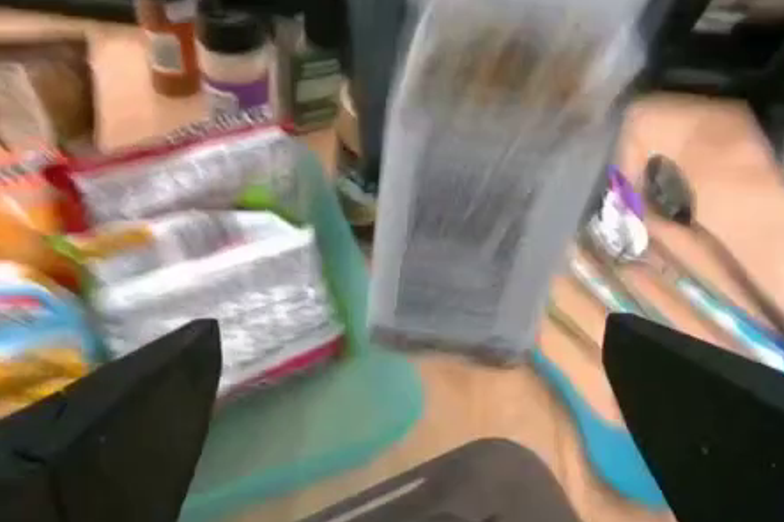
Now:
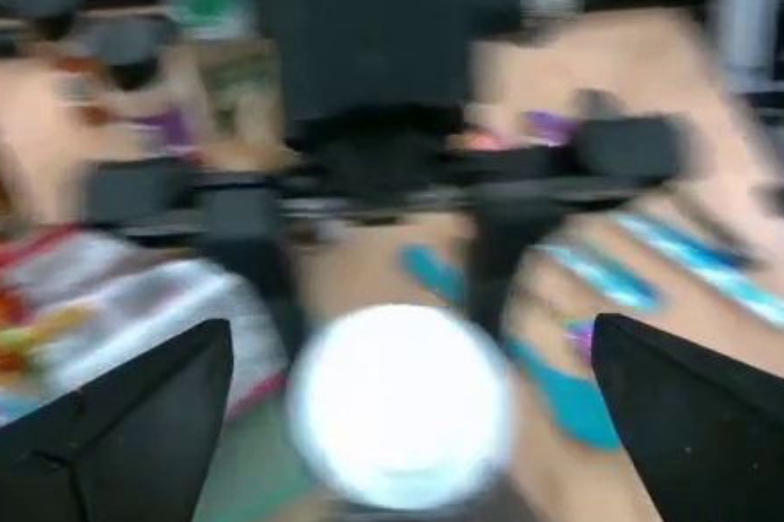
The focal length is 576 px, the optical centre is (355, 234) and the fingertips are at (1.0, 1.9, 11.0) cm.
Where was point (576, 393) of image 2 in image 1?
[616, 445]
